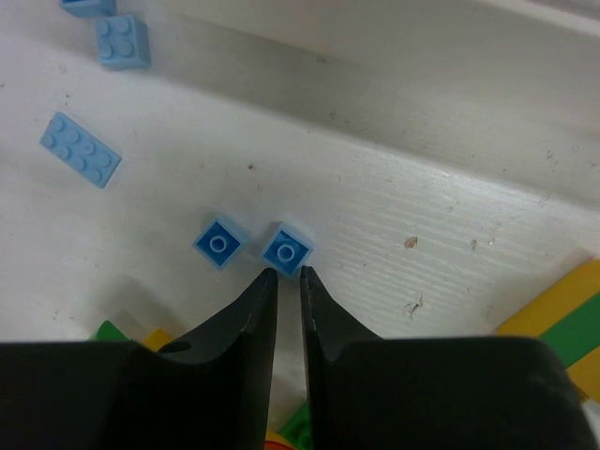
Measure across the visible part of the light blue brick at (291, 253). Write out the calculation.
Physical size ~ 1.5 cm
Endpoints: (271, 239), (303, 262)
Size in the image = sqrt((303 - 271)**2 + (262 - 239)**2) = 39 px
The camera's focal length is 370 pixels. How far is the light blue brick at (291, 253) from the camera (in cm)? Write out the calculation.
Depth = focal length * physical size / size in the image = 370 * 1.5 / 39 = 14.2 cm
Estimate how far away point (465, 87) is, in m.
0.136
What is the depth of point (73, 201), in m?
0.157
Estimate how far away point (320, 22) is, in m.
0.136
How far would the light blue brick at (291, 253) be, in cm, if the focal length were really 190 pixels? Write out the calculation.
Depth = focal length * physical size / size in the image = 190 * 1.5 / 39 = 7.3 cm
